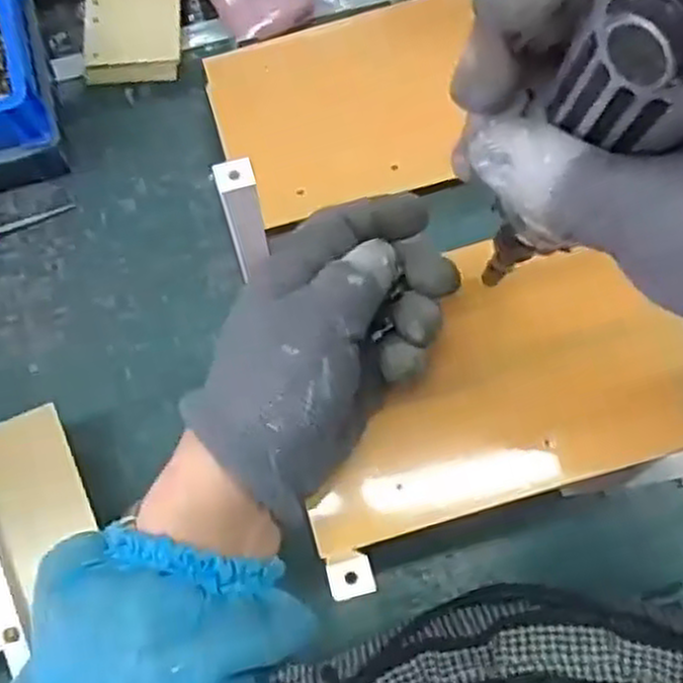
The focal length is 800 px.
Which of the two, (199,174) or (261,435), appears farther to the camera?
(199,174)

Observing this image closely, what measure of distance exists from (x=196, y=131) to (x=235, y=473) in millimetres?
369

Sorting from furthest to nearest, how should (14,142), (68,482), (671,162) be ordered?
(14,142) → (68,482) → (671,162)

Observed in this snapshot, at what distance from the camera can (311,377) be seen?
0.28 metres

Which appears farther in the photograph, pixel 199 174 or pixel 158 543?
pixel 199 174

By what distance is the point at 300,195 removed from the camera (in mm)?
550

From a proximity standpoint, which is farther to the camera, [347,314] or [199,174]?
[199,174]

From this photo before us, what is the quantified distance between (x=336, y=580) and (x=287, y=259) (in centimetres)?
13.6

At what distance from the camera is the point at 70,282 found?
0.56 meters

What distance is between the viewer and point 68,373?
1.785 ft

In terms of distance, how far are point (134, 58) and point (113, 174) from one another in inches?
3.57

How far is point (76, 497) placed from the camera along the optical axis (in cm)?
46.6

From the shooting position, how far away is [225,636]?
265mm

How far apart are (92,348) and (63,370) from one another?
0.079ft

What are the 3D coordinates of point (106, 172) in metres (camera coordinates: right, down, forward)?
(-0.169, -0.122, 0.579)

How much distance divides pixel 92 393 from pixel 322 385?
0.30 meters

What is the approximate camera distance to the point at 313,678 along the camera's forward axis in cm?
43.1

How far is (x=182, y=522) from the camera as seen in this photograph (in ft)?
0.92

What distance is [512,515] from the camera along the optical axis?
516mm

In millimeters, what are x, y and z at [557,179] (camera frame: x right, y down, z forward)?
(54, -41, 201)

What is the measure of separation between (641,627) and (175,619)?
10.01 inches

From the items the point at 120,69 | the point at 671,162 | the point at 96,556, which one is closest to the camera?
the point at 671,162

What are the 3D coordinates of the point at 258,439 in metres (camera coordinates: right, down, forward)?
(-0.029, 0.034, 0.280)
